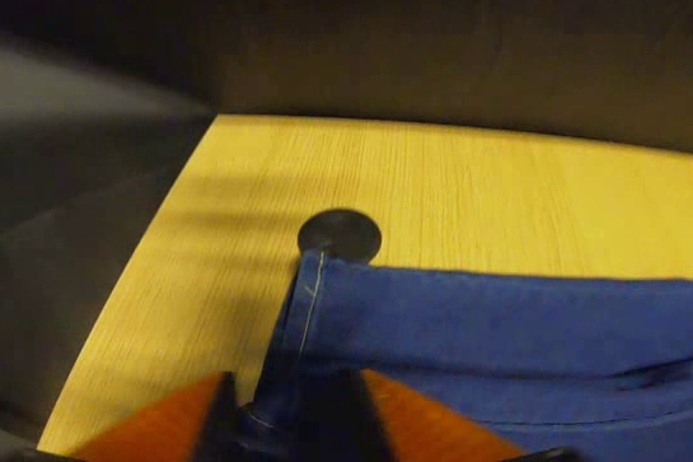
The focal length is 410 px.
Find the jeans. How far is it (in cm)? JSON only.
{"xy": [579, 339], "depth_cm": 19.3}
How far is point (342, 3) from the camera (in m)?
0.21
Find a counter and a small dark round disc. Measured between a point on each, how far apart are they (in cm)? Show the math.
Counter: pixel (528, 201), depth ~ 28.7 cm
Small dark round disc: pixel (341, 234), depth ~ 28.5 cm
Gap in the image plane ~ 15.5 cm
Depth gap = 28.7 - 28.5 = 0.2 cm
Distance = sqrt(gap in the image plane**2 + depth gap**2) = sqrt(15.5**2 + 0.2**2) = 15.5 cm
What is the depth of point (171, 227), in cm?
31.1
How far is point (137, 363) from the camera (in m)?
0.22
